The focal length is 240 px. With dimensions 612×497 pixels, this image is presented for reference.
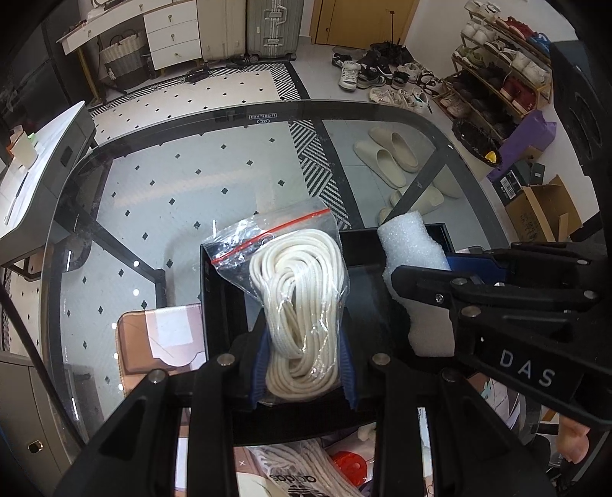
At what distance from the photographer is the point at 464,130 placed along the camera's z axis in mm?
695

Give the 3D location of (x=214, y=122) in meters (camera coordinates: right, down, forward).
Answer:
(-0.137, -0.199, 0.297)

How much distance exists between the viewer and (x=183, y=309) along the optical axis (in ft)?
0.595

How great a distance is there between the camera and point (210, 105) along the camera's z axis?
0.925 meters

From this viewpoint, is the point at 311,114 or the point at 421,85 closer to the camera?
the point at 311,114

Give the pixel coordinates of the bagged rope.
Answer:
(298, 298)

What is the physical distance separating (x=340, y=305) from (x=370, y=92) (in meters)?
1.472

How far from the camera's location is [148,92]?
0.978m

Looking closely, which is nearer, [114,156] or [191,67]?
[114,156]

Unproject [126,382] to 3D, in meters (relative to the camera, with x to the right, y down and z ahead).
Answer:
(-0.163, 0.117, 0.144)

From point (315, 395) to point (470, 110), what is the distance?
1768 millimetres

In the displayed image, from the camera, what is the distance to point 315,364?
0.331 ft

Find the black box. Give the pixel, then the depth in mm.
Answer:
(367, 283), 208 mm

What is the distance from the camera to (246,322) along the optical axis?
181 millimetres

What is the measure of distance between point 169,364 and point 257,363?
13.8cm

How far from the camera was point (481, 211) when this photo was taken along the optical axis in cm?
29.5

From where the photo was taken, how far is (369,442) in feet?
0.442

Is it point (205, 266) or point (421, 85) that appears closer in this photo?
point (205, 266)

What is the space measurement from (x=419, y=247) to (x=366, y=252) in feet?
0.196
